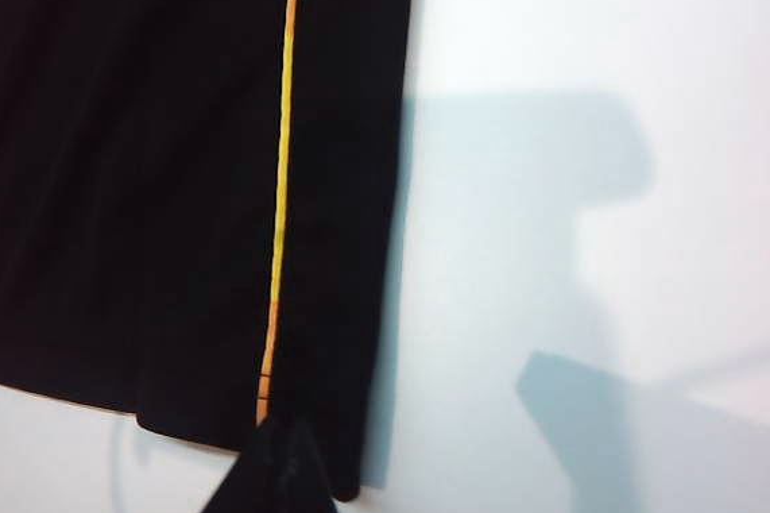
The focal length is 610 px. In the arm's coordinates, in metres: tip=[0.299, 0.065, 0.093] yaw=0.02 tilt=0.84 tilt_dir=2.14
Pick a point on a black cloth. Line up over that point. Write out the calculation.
Black cloth: at (97, 23)
Spot straight below the gripper: (447, 388)
Offset right in the image ≈ -0.136 m
Offset up in the image ≈ 0.121 m
Image right, in the arm's axes = (cos(yaw), sin(yaw)) = (cos(0.02), sin(0.02)) = (1.000, 0.020)
Image up, in the arm's axes = (-sin(yaw), cos(yaw)) = (-0.020, 1.000)
Move = offset right * image right + offset up * image up = -0.136 * (1.000, 0.020) + 0.121 * (-0.020, 1.000) = (-0.138, 0.118) m
New position = tip + move = (0.299, 0.065) + (-0.138, 0.118) = (0.161, 0.183) m
Distance to move = sqrt((-0.138)^2 + 0.118^2) = 0.182 m
Lined up before the move (within 0.02 m)? 0.182 >= 0.02, so no
